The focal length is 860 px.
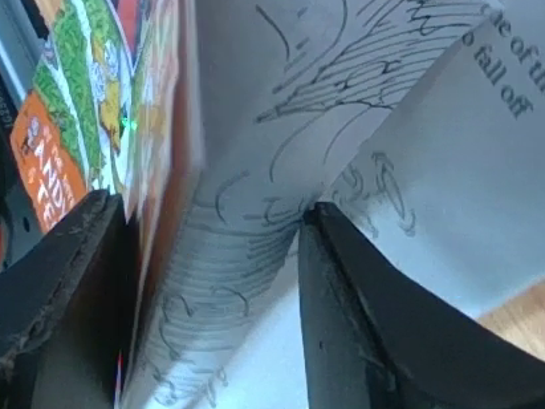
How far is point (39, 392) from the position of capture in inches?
2.61

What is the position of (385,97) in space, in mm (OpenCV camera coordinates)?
(18, -17, 135)

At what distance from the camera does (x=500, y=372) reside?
7.7cm

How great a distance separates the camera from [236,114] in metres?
0.14

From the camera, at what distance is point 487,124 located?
5.72 inches

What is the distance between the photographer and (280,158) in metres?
0.14

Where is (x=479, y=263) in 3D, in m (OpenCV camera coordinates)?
(0.036, 0.010, 0.155)

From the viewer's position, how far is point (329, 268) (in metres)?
0.11

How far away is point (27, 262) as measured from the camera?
0.10m

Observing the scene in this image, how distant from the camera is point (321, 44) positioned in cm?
12.8

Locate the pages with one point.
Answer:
(418,36)
